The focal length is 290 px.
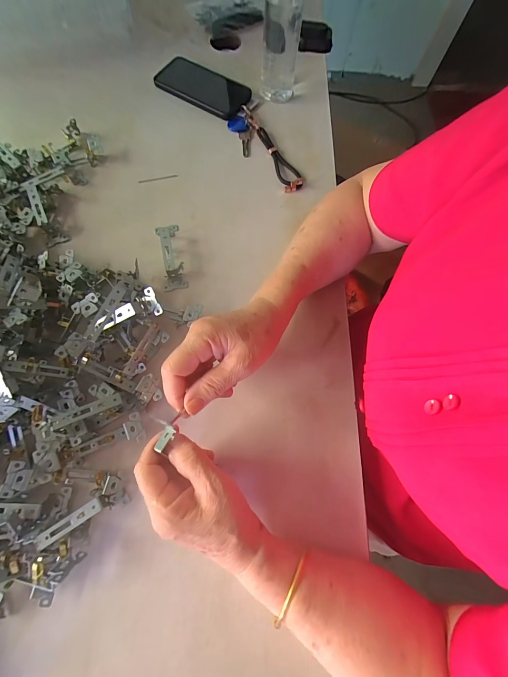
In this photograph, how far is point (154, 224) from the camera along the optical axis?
42.9 cm

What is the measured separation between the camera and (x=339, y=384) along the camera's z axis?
0.365 meters

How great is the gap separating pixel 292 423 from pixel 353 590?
15.9 cm

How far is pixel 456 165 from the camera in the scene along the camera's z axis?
0.233 meters

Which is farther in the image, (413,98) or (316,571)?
(413,98)

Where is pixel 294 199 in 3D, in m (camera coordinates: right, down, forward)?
(0.064, -0.220, 0.455)

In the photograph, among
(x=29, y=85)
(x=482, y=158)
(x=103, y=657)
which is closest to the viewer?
(x=482, y=158)

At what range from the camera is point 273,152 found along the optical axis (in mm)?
472

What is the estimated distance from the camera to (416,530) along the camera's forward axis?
0.338 meters

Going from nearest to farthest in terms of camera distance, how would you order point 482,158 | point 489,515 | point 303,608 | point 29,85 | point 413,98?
point 489,515
point 482,158
point 303,608
point 29,85
point 413,98

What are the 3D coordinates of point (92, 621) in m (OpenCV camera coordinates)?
(-0.162, 0.285, 0.290)

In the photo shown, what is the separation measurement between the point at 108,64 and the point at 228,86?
0.693ft

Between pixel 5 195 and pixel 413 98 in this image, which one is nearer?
pixel 5 195

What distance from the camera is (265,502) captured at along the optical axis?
0.318 m

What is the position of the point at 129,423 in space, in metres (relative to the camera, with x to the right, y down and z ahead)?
(-0.139, 0.095, 0.321)

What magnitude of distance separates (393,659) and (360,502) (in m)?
0.119

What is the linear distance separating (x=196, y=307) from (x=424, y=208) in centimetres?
26.2

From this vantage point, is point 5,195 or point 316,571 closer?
point 316,571

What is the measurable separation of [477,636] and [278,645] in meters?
0.181

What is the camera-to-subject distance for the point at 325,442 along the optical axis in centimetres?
34.8

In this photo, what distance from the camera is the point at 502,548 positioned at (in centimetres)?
18.2

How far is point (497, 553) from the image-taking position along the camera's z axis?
185 mm

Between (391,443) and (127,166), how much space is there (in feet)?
1.736
